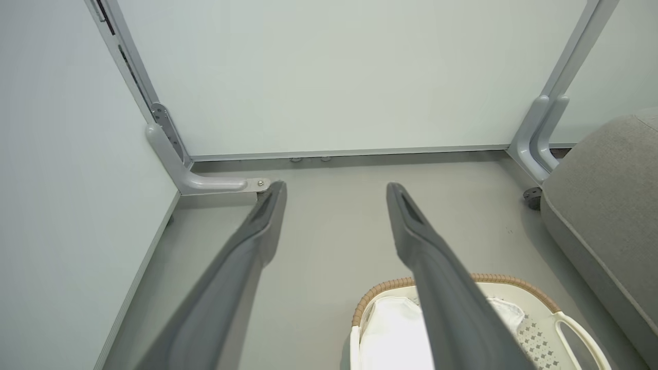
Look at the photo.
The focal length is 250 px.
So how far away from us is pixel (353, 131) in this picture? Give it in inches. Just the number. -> 26.4
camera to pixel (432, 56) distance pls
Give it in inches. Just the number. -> 21.9
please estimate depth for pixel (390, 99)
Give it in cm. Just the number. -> 61.9
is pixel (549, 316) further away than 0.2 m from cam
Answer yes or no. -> yes
